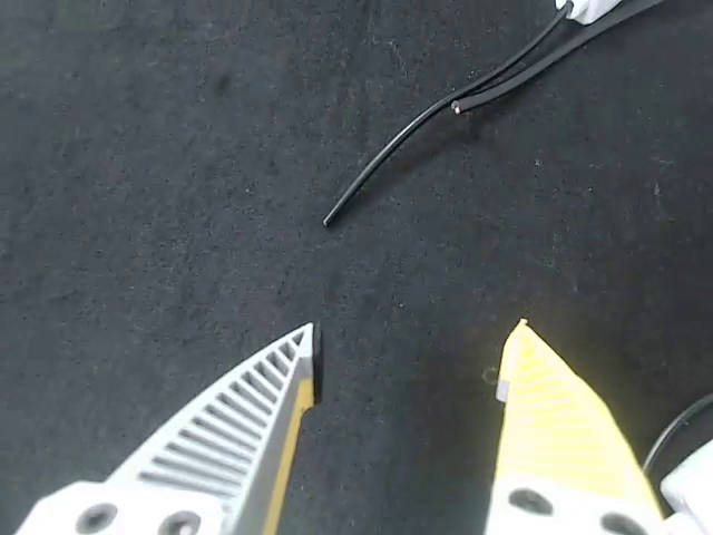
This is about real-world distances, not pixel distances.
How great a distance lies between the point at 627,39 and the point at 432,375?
16.1 centimetres

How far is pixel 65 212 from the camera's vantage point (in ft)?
0.661

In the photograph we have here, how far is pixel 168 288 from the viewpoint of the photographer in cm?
19.0

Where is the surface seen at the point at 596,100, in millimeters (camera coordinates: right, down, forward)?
(100, -64, 203)

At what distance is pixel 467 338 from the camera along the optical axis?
0.179 meters

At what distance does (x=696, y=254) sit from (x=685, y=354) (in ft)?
0.122

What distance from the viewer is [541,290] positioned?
18.2 centimetres

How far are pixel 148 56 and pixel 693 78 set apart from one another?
0.226 m

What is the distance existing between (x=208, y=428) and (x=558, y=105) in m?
0.181

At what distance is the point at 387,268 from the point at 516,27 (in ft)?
0.390

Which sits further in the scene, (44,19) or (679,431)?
(44,19)

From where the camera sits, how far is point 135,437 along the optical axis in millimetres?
176

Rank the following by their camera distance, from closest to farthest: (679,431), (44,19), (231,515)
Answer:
(231,515) → (679,431) → (44,19)

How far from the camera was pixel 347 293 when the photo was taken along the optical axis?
0.609 feet

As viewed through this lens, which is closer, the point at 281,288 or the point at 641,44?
the point at 281,288

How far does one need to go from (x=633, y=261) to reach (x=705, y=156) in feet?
0.175

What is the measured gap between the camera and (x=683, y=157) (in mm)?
194

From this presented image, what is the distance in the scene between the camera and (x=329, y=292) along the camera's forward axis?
0.186 metres

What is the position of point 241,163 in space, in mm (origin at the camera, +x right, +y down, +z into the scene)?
(-41, -39, 203)

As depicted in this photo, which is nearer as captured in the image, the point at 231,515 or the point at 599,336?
the point at 231,515

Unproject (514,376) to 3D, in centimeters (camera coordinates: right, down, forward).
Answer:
(3.6, 2.5, 10.9)

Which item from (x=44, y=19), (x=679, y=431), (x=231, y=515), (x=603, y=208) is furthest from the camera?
(x=44, y=19)

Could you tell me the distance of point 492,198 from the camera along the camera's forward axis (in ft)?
0.634
